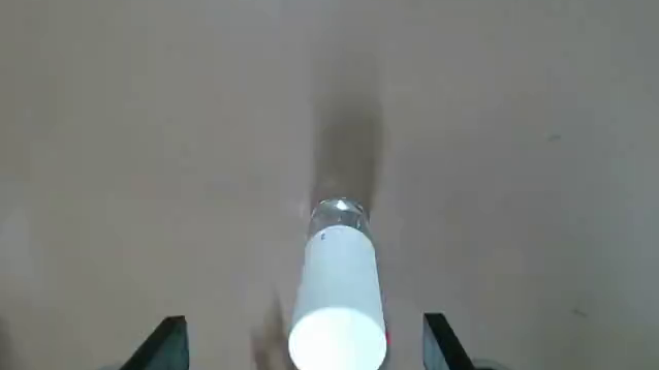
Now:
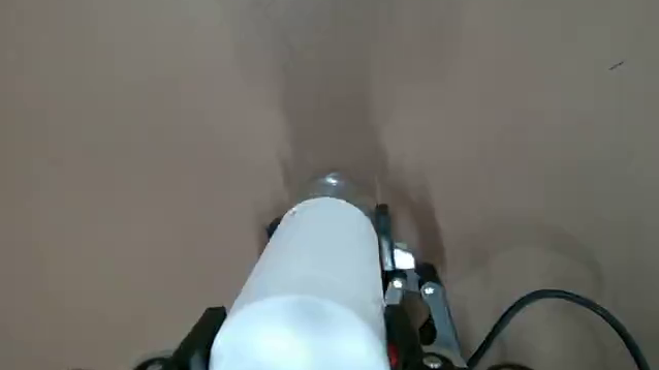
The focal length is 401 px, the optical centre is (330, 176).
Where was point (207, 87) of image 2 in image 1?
[252, 128]
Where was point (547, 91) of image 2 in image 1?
[502, 154]
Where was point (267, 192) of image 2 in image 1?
[290, 207]
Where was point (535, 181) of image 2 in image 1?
[486, 215]
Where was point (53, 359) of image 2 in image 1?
[115, 314]
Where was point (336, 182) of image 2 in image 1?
[343, 206]
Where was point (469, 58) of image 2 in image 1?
[449, 126]
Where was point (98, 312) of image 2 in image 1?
[153, 283]
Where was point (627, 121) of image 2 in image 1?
[555, 179]
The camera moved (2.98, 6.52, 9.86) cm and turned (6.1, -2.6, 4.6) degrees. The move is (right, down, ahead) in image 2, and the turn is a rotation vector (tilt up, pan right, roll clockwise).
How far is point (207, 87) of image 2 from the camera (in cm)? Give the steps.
Match in image 1: (252, 128)
Lens distortion: small
With the camera's turn undone = (252, 128) rotated by (-6.1, 2.6, -4.6) degrees = (269, 177)
Shift in y = 177 - 87 = 90 px
Pixels from centre = 177 - 176 = 1 px
Depth = (focal length · move down - pixels from centre · move ahead) / shift = (401 · 6.52 - 1 · 9.86) / 90 = (2614.52 - 9.86) / 90 = 2604.66 / 90 = 28.9 cm
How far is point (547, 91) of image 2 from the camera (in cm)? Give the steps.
Match in image 1: (502, 154)
Lens distortion: small
With the camera's turn undone = (502, 154) rotated by (-6.1, 2.6, -4.6) degrees = (523, 182)
Shift in y = 182 - 91 = 91 px
Pixels from centre = 182 - 176 = 6 px
Depth = (focal length · move down - pixels from centre · move ahead) / shift = (401 · 6.52 - 6 · 9.86) / 91 = (2614.52 - 59.16) / 91 = 2555.36 / 91 = 28.1 cm
